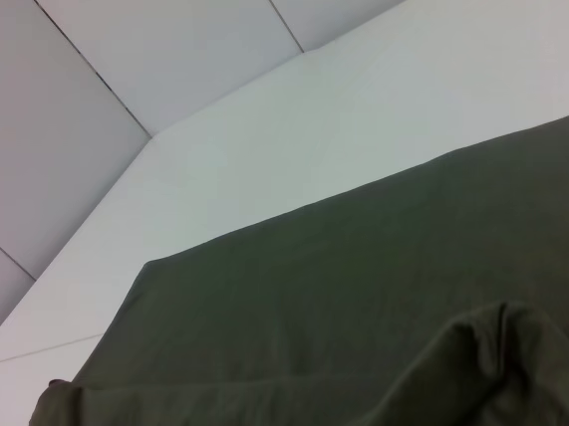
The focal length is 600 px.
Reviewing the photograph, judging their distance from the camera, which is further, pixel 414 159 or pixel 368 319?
pixel 414 159

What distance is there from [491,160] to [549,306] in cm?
16.2

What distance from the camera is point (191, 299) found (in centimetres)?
58.0

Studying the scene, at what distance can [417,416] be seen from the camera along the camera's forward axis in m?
0.279

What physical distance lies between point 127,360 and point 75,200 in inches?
22.90

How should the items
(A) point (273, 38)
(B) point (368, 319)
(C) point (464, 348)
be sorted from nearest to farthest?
(C) point (464, 348) < (B) point (368, 319) < (A) point (273, 38)

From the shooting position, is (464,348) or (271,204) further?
(271,204)

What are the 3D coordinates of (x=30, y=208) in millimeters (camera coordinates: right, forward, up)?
(-424, 1009, 7)

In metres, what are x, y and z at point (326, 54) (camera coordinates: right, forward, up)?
(0.065, 0.938, 0.246)

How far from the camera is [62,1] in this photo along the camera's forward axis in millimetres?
1074

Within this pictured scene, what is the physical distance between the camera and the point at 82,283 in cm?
82.4

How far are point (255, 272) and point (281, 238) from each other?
4.2 centimetres

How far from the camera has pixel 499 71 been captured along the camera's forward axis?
555 millimetres

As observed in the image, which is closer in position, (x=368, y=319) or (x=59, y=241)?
(x=368, y=319)

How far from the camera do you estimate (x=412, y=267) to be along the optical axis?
414 mm

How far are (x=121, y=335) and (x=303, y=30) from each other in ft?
1.938

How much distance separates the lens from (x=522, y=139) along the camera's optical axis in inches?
17.78

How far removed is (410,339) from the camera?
36.2 centimetres

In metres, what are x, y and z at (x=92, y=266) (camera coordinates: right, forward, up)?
(-0.271, 0.849, -0.075)

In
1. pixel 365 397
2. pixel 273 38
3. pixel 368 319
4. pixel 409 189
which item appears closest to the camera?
pixel 365 397

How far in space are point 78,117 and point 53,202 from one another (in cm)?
17.3

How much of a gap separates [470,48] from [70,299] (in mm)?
581

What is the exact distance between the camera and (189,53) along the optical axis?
42.11 inches
